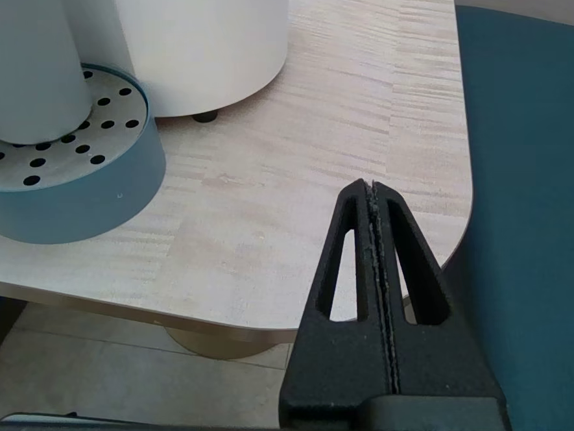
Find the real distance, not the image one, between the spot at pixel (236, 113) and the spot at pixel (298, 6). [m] My estimate is 0.193m.
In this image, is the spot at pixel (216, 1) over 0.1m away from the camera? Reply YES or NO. YES.
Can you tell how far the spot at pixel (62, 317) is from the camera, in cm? I'd say 106.8cm.
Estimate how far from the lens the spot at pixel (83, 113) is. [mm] 268mm, roughly.
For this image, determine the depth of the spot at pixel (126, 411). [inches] I'd say 36.3in.
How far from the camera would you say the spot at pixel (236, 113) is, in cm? Its depth is about 35.0cm.
